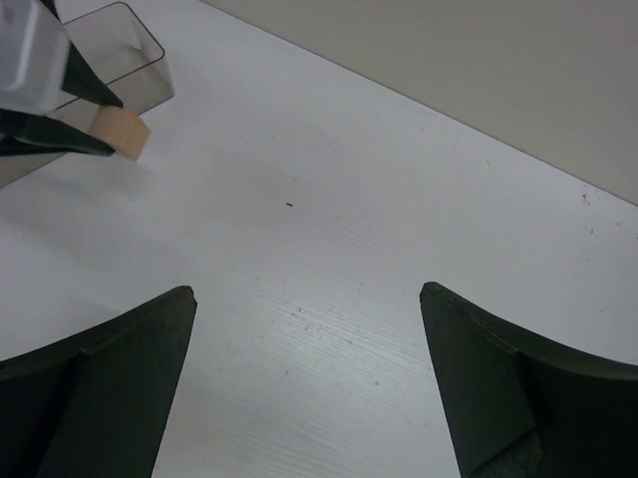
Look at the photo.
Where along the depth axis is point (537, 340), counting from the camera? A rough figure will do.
9 centimetres
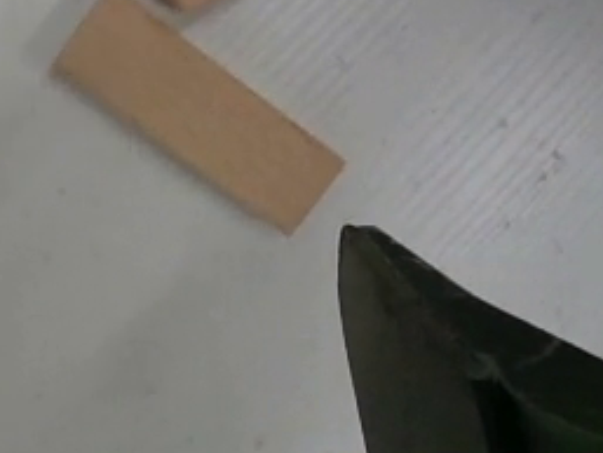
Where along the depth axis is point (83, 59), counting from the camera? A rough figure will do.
21 centimetres
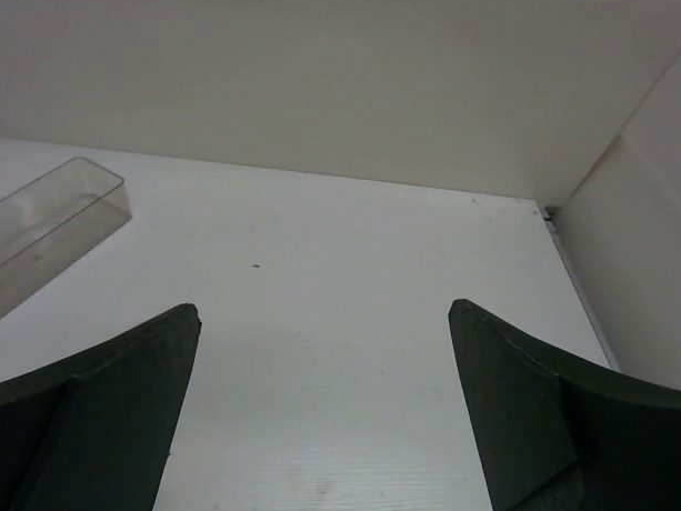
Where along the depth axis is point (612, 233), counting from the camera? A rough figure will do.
63 centimetres
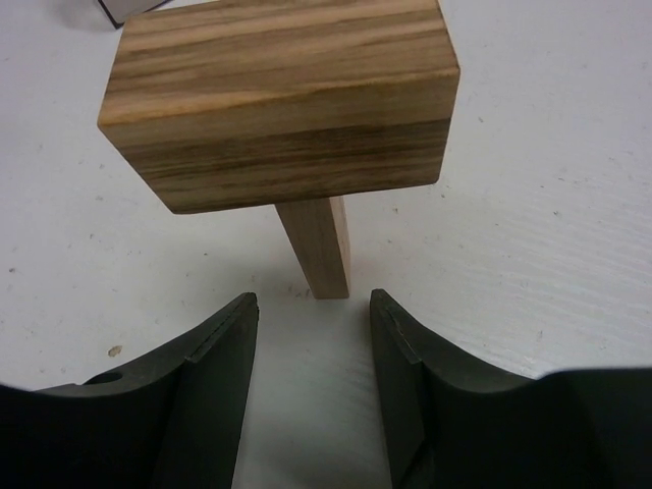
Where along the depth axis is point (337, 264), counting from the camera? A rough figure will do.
12 centimetres
